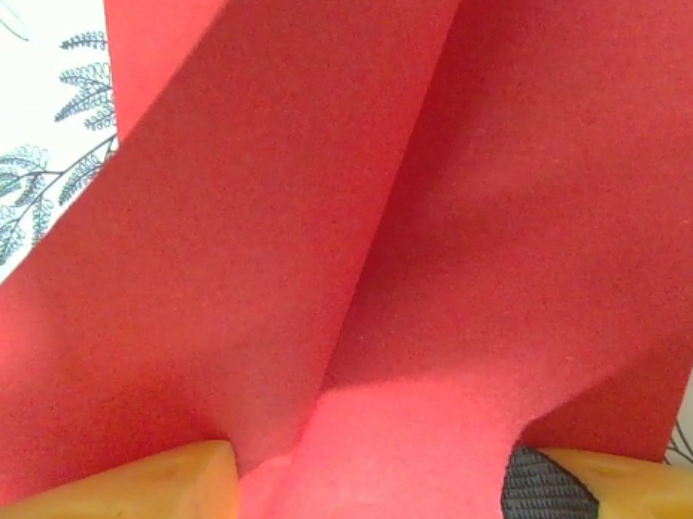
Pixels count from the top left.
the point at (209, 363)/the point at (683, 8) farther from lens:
the point at (209, 363)
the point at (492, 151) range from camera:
0.076 m
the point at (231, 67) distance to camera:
0.088 m
